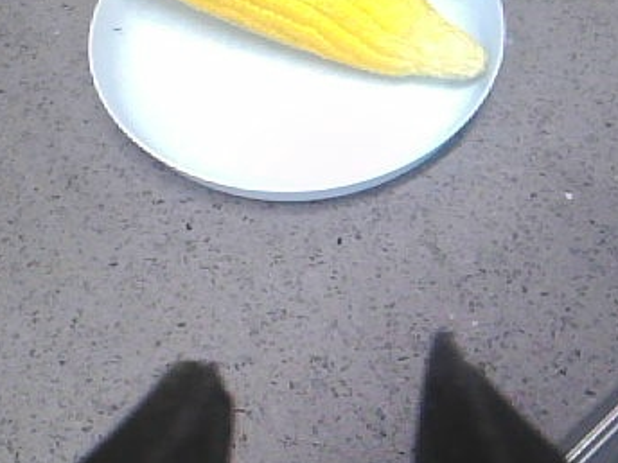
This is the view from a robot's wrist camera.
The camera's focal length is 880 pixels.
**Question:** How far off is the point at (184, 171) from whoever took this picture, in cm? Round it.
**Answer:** Looks like 35 centimeters.

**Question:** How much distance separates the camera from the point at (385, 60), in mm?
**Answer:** I'd say 374 millimeters.

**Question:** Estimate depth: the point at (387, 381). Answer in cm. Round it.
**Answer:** The point at (387, 381) sits about 32 centimeters away.

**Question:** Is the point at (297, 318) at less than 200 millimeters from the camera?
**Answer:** nope

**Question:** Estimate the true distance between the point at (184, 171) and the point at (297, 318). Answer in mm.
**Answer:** That's roughly 74 millimeters.

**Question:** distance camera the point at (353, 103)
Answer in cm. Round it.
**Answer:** Its depth is about 38 centimeters.

